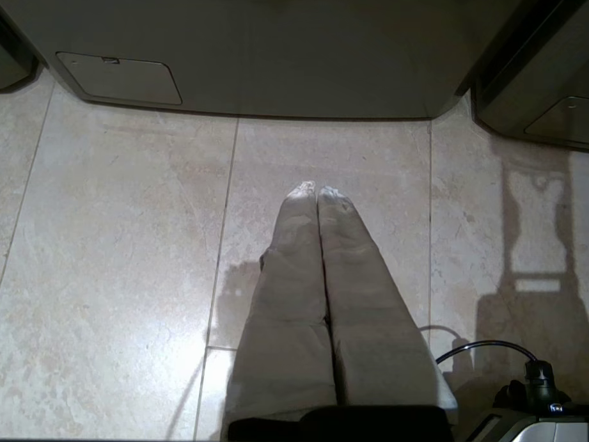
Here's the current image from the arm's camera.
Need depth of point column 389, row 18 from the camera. That's 49.0 centimetres.
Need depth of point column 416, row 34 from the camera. That's 51.9 centimetres.
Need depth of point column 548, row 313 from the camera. That's 66.2 centimetres.
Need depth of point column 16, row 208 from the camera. That's 66.6 centimetres.
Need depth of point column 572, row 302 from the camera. That's 66.8 centimetres.
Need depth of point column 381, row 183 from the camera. That's 70.5 centimetres.
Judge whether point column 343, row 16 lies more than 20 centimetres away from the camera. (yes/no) yes
